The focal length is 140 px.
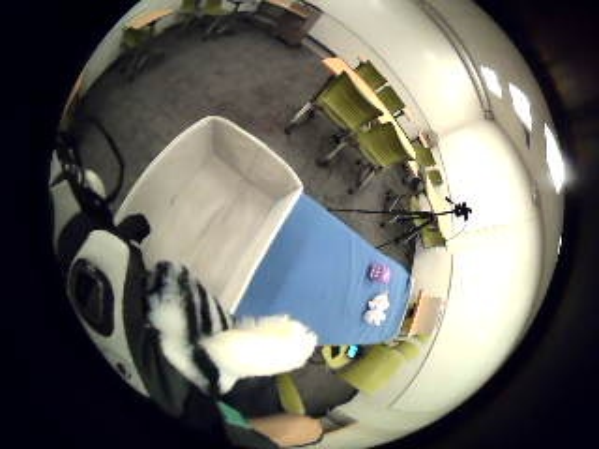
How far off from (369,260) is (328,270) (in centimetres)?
17.7

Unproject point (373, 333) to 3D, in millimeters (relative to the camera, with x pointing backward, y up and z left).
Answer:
(-440, -498, -292)

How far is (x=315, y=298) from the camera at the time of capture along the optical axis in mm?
366

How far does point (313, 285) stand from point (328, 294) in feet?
0.212

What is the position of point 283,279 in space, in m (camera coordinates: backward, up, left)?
(-0.335, -0.160, 0.052)

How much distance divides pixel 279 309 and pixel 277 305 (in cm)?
1.3

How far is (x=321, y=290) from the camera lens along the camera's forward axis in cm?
37.7

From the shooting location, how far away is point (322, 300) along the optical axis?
37.5 cm

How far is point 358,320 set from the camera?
41.9 cm

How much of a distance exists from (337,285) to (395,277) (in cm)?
33.0

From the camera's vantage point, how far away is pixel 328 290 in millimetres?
387

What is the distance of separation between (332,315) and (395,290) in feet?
1.154

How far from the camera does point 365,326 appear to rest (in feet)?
1.413

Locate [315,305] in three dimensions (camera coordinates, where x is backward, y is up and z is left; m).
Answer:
(-0.364, -0.259, -0.033)

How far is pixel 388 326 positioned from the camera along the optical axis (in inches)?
18.70

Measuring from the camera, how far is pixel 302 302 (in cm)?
34.9

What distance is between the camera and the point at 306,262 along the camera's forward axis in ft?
1.209
